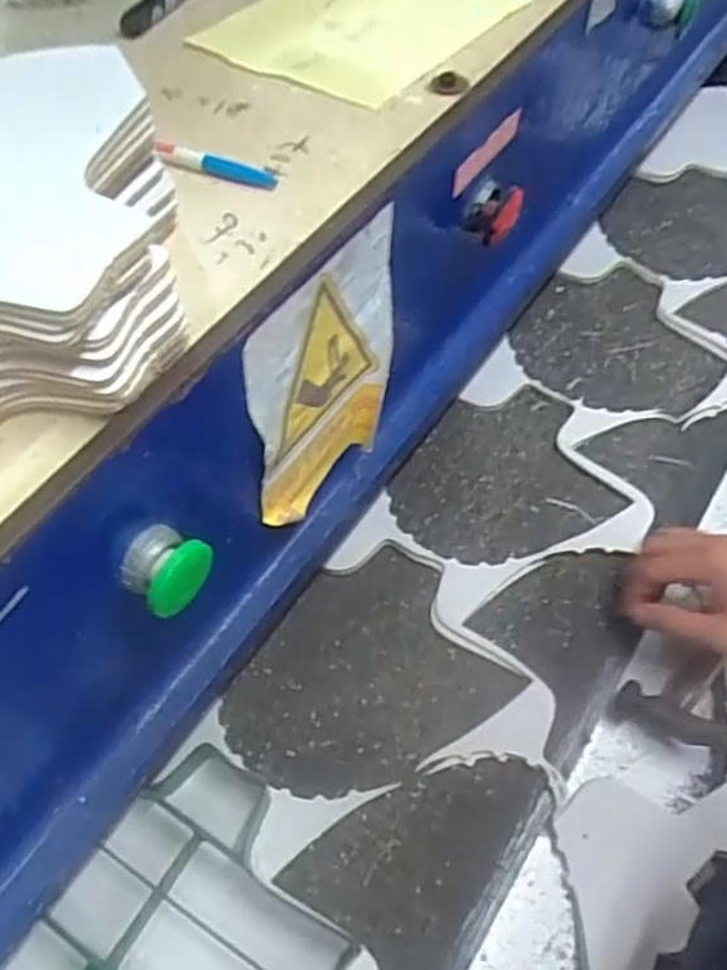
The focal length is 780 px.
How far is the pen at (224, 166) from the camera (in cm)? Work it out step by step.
Edges: (156, 150), (277, 183)
Physical size across the line of sight: about 6.8 cm
Size in pixels = sqrt((277 - 156)^2 + (183 - 150)^2) = 125 px
Depth = focal length * physical size / size in pixels = 780 * 6.8 / 125 = 42.4 cm
